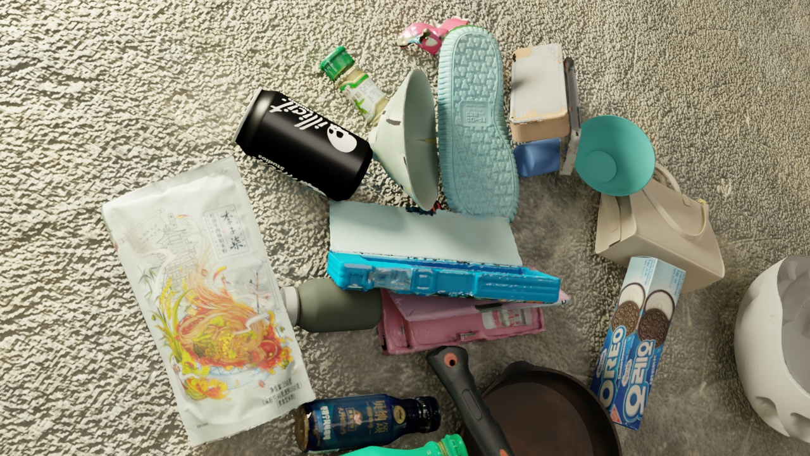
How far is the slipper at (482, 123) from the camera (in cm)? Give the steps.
Opposite edges: (460, 26), (486, 215)
Real size across the view: about 25.7 cm
Apparent size = sqrt((486 - 460)^2 + (215 - 26)^2) = 191 px
Focal length: about 580 px
Depth = focal length * real size / apparent size = 580 * 25.7 / 191 = 78.0 cm
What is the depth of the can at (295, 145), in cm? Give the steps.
Opposite edges: (244, 114), (363, 177)
Real size across the view: about 15.5 cm
Apparent size = sqrt((363 - 244)^2 + (177 - 114)^2) = 135 px
Depth = focal length * real size / apparent size = 580 * 15.5 / 135 = 66.6 cm
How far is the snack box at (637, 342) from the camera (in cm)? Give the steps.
Opposite edges: (661, 260), (613, 420)
Real size across the view: about 22.7 cm
Apparent size = sqrt((661 - 613)^2 + (420 - 260)^2) = 167 px
Depth = focal length * real size / apparent size = 580 * 22.7 / 167 = 78.8 cm
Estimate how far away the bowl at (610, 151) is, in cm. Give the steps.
Opposite edges: (616, 116), (616, 196)
Real size across the view: about 11.5 cm
Apparent size = 196 - 116 = 80 px
Depth = focal length * real size / apparent size = 580 * 11.5 / 80 = 83.4 cm
